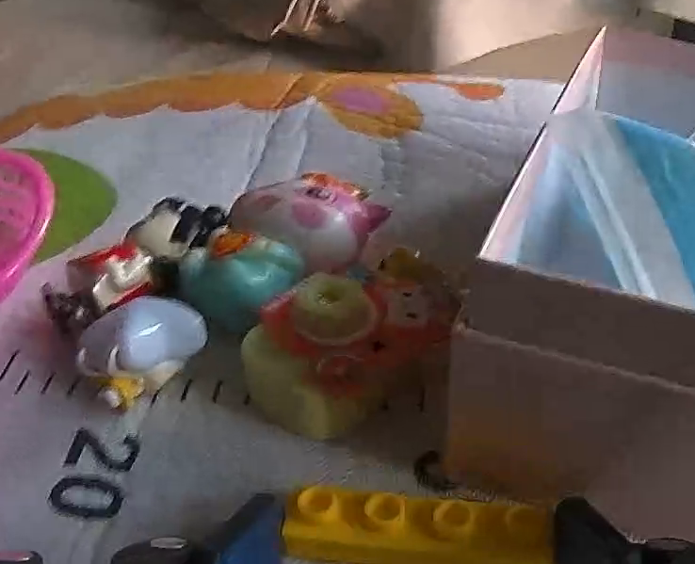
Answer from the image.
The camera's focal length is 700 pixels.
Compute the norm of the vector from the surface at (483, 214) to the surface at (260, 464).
Roughly 5.6 inches

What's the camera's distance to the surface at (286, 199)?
Roughly 8.6 inches

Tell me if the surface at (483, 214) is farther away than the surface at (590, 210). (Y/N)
Y

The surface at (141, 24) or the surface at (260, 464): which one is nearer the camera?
The surface at (260, 464)

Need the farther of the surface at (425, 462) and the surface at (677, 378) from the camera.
The surface at (425, 462)

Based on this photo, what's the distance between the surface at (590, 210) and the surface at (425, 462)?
Roughly 3.1 inches

